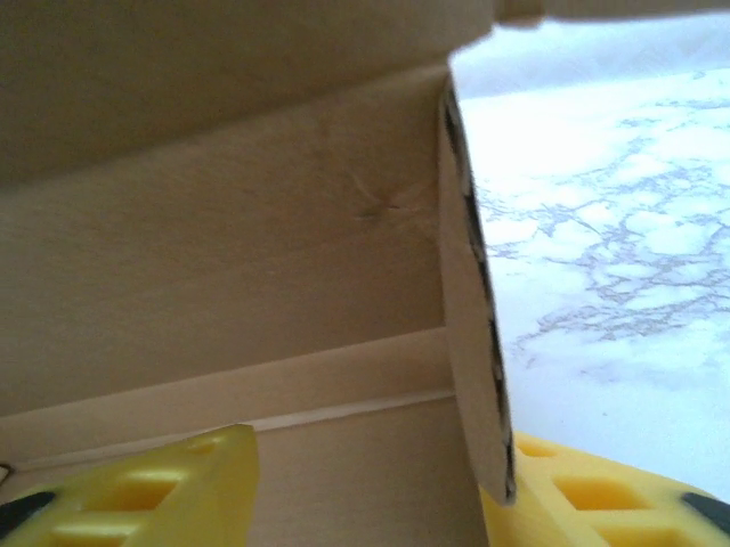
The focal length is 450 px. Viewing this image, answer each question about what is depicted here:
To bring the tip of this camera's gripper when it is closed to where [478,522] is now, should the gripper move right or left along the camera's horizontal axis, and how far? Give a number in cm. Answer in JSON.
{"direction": "right", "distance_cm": 4.4}

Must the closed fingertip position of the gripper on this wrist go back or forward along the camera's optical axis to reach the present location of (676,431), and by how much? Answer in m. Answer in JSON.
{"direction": "forward", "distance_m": 0.095}

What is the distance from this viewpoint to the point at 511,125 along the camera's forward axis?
376mm

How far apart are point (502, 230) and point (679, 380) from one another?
132mm

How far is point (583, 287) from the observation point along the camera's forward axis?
0.815ft

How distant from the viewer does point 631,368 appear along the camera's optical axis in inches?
8.31

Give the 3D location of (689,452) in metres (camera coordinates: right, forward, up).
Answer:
(0.133, 0.182, -0.072)

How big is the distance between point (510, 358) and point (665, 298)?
0.088 metres

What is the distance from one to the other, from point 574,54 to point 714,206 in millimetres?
208

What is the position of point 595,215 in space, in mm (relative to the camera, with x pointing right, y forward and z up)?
(147, 283, 39)

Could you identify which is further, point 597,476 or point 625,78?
point 625,78

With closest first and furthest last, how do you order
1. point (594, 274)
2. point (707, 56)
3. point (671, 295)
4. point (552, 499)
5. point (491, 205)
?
1. point (552, 499)
2. point (671, 295)
3. point (594, 274)
4. point (491, 205)
5. point (707, 56)

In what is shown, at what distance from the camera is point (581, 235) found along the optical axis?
27.6 cm

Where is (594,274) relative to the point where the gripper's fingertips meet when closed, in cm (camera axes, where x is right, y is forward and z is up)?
(13.0, 16.0, 3.8)

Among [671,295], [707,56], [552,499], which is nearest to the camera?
[552,499]

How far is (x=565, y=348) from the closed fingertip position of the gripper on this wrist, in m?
0.167

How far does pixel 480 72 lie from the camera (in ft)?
1.397

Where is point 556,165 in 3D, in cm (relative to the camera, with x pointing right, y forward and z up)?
(14.0, 32.7, 8.2)

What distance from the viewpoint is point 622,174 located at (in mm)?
303

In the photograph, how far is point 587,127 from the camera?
0.349 m

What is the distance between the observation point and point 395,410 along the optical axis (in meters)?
0.214

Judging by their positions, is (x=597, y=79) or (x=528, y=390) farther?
(x=597, y=79)

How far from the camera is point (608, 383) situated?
0.686 feet

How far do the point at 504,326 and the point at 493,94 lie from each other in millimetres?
271

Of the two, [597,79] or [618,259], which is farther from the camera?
[597,79]

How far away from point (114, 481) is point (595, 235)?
0.278 meters
